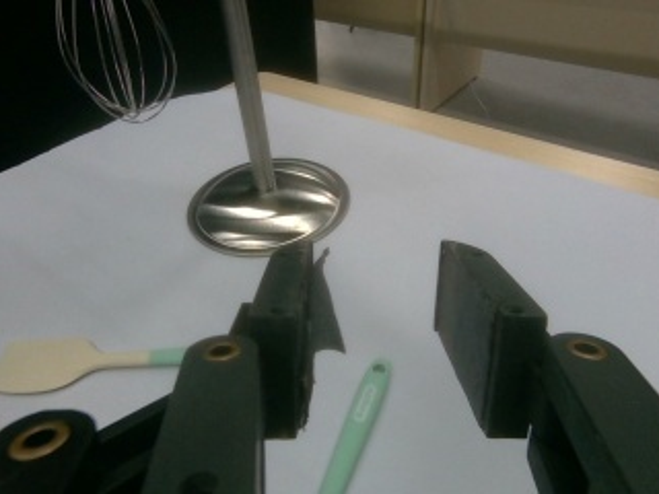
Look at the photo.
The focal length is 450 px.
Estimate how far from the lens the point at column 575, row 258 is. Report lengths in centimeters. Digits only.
34.0

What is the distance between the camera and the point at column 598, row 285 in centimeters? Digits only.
31.9

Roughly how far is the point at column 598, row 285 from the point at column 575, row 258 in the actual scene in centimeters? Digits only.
2.9

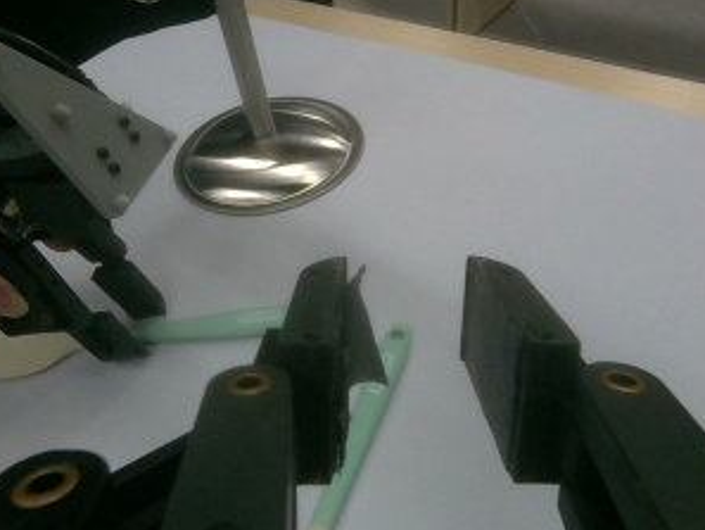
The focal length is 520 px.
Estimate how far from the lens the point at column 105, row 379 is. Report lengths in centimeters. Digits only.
28.2

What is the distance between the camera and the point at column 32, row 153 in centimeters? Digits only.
18.5

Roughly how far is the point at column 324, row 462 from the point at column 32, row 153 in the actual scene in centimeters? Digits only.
16.9

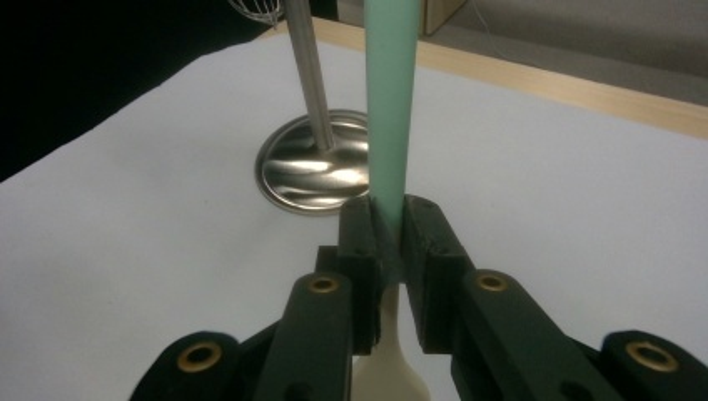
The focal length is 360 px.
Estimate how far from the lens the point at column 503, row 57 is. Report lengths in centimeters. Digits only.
164.3

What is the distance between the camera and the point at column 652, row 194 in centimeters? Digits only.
30.6

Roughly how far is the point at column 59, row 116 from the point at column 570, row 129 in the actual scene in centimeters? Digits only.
59.1

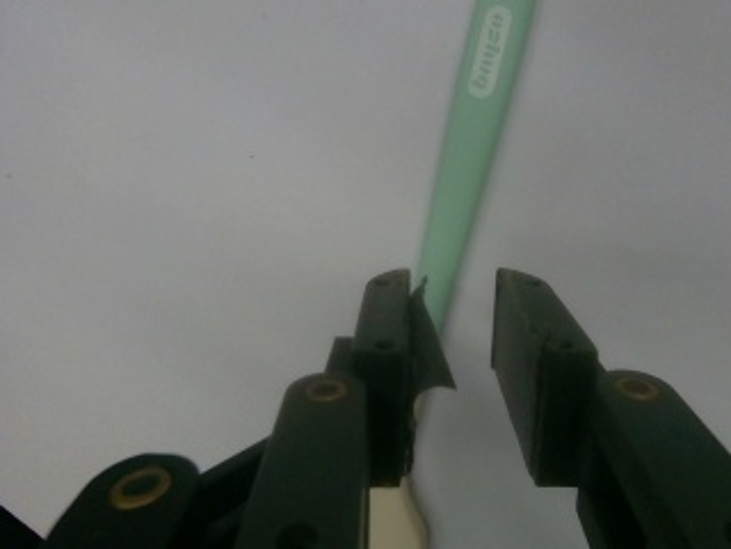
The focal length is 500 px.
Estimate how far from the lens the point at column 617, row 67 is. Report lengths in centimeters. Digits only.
12.5

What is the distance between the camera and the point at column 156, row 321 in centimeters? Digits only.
16.8

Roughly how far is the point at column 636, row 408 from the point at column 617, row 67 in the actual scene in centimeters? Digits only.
10.1

